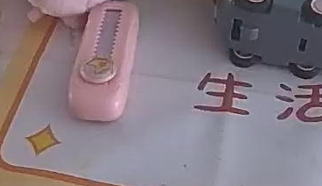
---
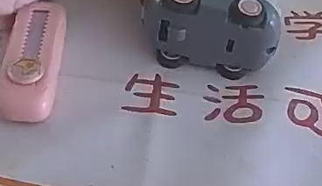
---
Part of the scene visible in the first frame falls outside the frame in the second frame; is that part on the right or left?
left
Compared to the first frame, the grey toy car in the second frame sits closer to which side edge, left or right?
left
